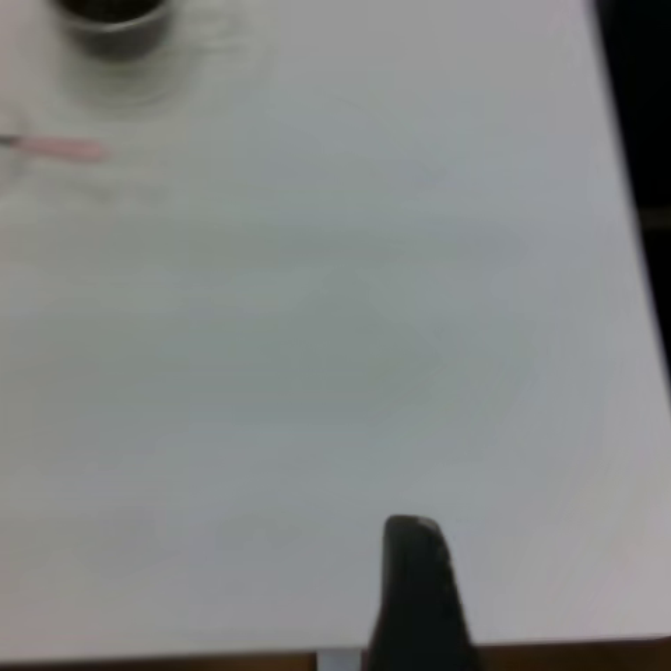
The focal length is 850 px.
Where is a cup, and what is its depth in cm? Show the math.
Position in the image: (115, 31)
Edge pixels: (63, 31), (169, 31)
Span in the image = 169 − 63 = 106 px
Real span ≈ 6.7 cm
Depth = focal length × real span ÷ span in the image = 850 × 6.7 ÷ 106 = 53.7 cm
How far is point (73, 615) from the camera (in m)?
0.432
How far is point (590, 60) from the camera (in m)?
0.595
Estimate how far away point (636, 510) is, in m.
0.466
